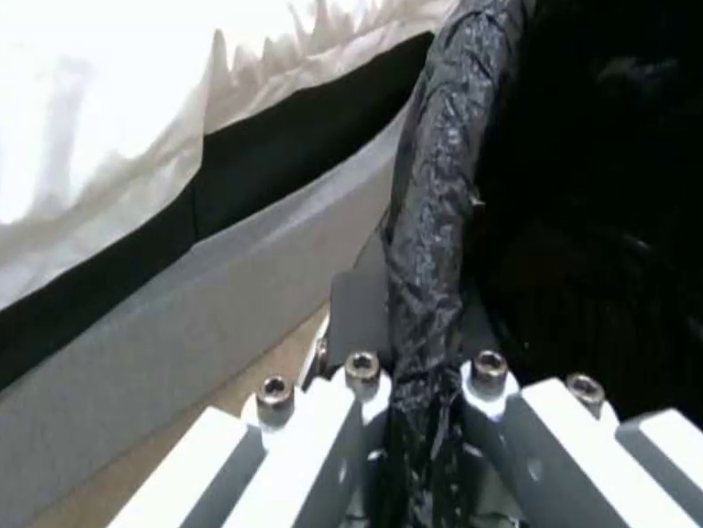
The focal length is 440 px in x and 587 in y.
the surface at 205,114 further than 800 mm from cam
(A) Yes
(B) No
(B) No

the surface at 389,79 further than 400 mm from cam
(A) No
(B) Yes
(B) Yes

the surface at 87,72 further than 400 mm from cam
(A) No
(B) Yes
(A) No

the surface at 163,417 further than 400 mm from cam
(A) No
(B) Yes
(B) Yes

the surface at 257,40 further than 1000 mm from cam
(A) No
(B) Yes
(A) No

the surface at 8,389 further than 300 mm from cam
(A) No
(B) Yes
(B) Yes

